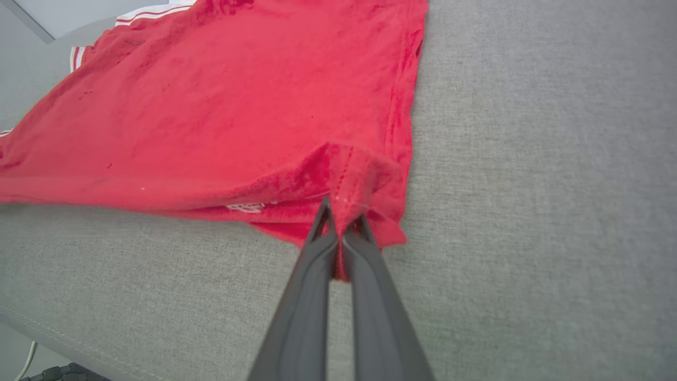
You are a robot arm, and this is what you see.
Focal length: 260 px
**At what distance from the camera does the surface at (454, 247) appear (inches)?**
5.4 inches

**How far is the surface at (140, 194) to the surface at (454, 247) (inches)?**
8.1 inches

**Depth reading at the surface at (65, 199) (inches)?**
7.5 inches

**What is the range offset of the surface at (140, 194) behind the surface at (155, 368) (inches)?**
1.1 inches

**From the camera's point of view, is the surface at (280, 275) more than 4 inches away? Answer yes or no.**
yes

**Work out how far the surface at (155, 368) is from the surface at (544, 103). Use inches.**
11.6 inches

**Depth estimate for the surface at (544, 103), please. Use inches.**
6.4 inches

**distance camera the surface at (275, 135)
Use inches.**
7.5 inches

